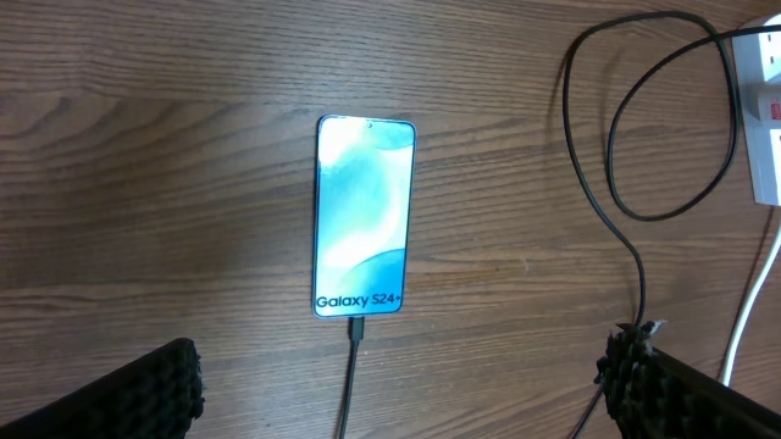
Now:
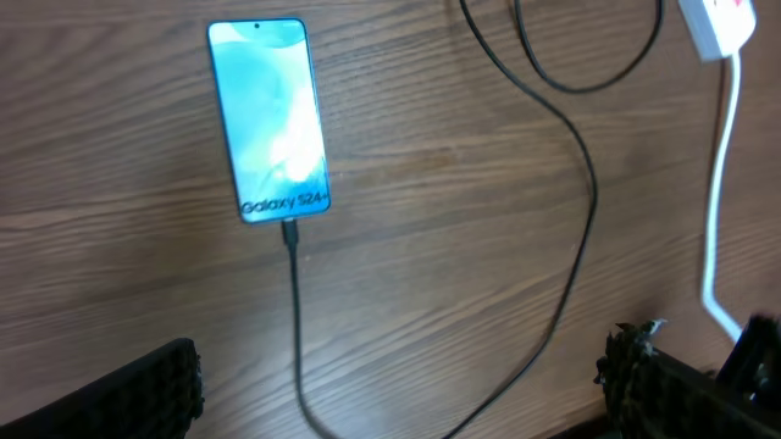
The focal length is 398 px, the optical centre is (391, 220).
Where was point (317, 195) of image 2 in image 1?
[391, 296]
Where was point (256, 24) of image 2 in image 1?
[370, 124]
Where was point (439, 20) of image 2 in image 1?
[537, 138]
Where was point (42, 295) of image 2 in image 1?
[96, 367]
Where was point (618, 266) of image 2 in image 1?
hidden
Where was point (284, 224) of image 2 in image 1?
[352, 319]
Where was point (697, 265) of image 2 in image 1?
hidden
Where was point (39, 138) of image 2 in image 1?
[129, 209]
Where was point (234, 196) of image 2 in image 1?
[310, 287]
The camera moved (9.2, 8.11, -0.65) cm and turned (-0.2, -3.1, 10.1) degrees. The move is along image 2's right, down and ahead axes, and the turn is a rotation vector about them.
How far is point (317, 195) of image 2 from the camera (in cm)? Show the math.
In image 1: (391, 296)
Lens distortion: small
Without the rotation = (391, 296) rotated by (0.2, 3.1, -10.1) degrees = (426, 292)
Shift in x = 426 − 317 = 109 px
Pixels from centre = 426 − 391 = 35 px
Depth = (focal length × move right − pixels from centre × move ahead) ÷ shift = (398 × 9.2 − 35 × (-0.65)) ÷ 109 = (3661.6 − (-22.75)) ÷ 109 = 3684.35 ÷ 109 = 33.8 cm
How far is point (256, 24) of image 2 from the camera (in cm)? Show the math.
In image 1: (370, 124)
Lens distortion: small
Without the rotation = (370, 124) rotated by (0.2, 3.1, -10.1) degrees = (375, 126)
Shift in x = 375 − 256 = 119 px
Pixels from centre = 375 − 391 = -16 px
Depth = (focal length × move right − pixels from centre × move ahead) ÷ shift = (398 × 9.2 − (-16) × (-0.65)) ÷ 119 = (3661.6 − 10.4) ÷ 119 = 3651.2 ÷ 119 = 30.7 cm
